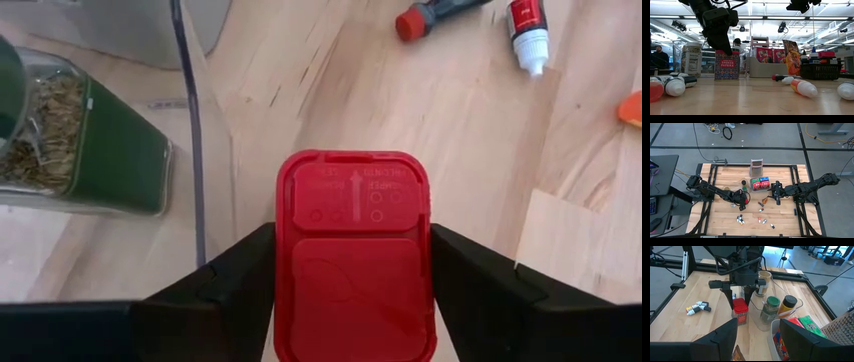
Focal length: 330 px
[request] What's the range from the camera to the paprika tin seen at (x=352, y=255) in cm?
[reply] About 9.4 centimeters.
